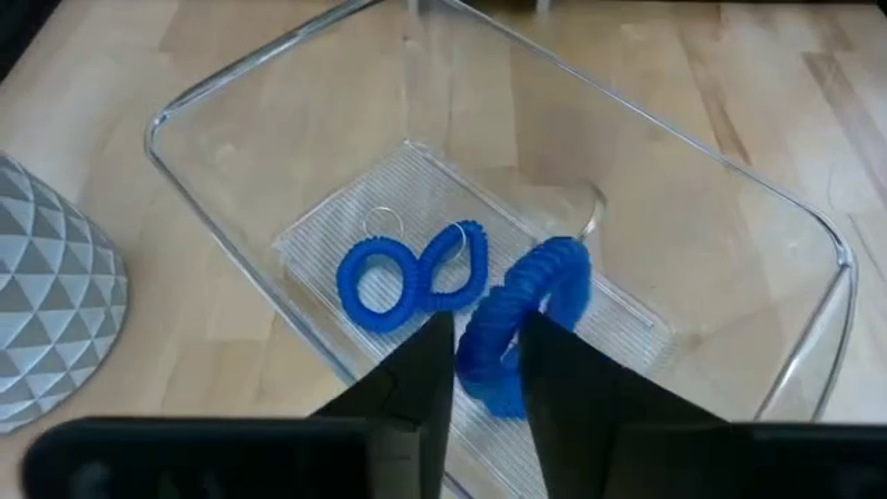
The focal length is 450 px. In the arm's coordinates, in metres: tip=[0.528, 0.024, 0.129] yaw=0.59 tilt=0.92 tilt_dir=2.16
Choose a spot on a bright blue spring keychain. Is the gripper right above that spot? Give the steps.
Bright blue spring keychain: at (491, 330)
Spot straight below the gripper: (488, 332)
Error right in the image ≈ 0.001 m
Error up in the image ≈ -0.001 m
Image right, in the arm's axes = (cos(yaw), sin(yaw)) = (cos(0.59), sin(0.59)) = (0.831, 0.556)
Image up, in the arm's axes = (-sin(yaw), cos(yaw)) = (-0.556, 0.831)
Move = error right * image right + error up * image up = 0.001 * (0.831, 0.556) + (-0.001) * (-0.556, 0.831) = (0.001, 0.000) m
New position = tip + move = (0.528, 0.024) + (0.001, 0.000) = (0.529, 0.024) m
Length of the move = sqrt(0.001^2 + 0.000^2) = 0.001 m
Lined up (within 0.02 m)? 0.001 < 0.02, so yes
